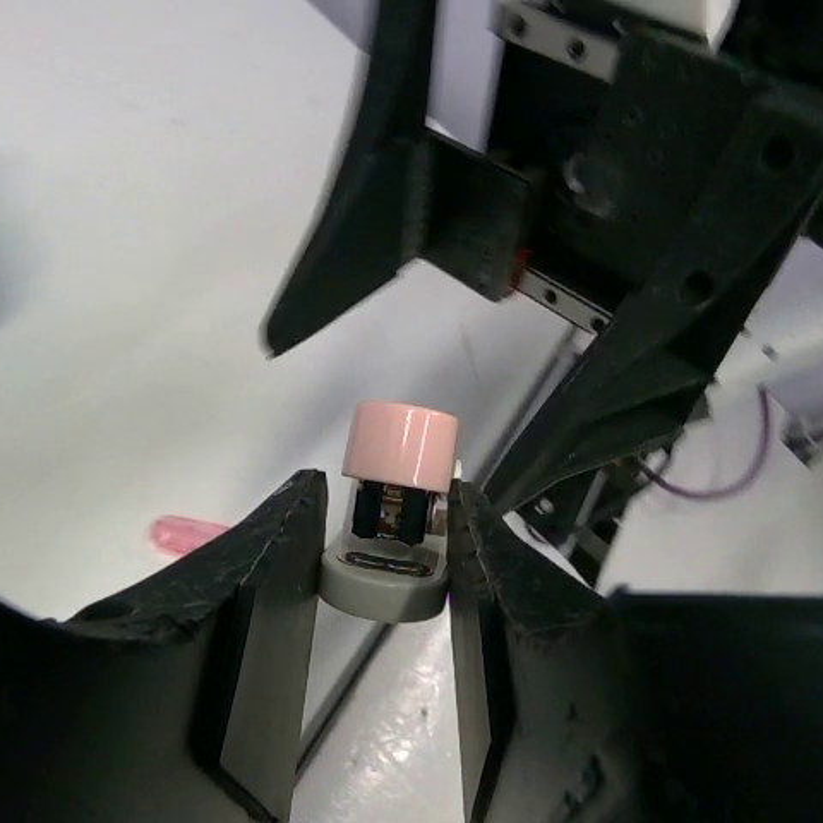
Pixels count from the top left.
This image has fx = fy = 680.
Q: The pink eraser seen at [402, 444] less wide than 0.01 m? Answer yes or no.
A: No
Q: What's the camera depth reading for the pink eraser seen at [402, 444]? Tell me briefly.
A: The pink eraser seen at [402, 444] has a depth from the camera of 0.133 m.
